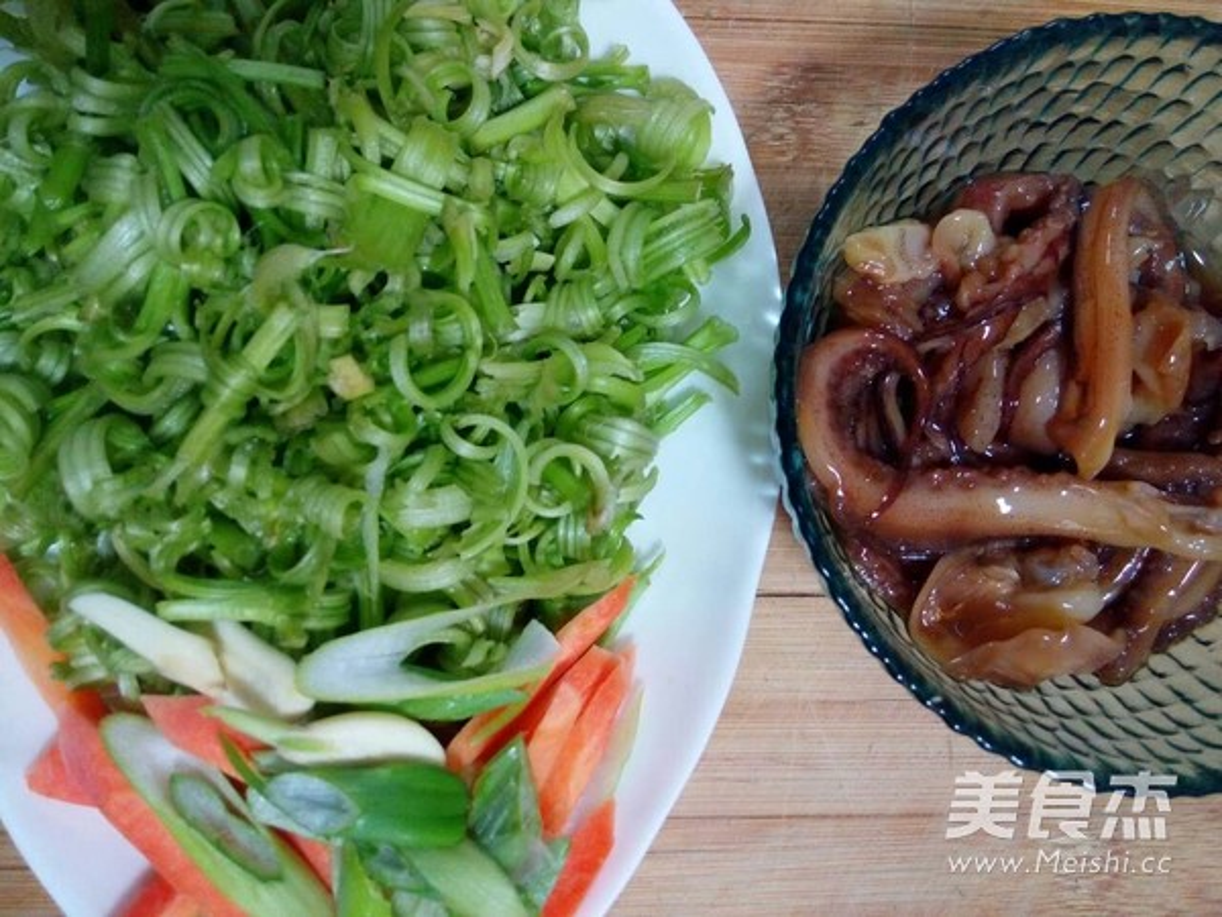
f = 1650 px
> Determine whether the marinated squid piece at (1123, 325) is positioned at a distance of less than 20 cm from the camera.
nope
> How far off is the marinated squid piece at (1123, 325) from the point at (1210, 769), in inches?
3.2 in
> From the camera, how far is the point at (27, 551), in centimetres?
28.8 cm
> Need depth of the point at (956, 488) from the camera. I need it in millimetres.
274 mm
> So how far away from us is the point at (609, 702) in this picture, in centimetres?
29.4 cm
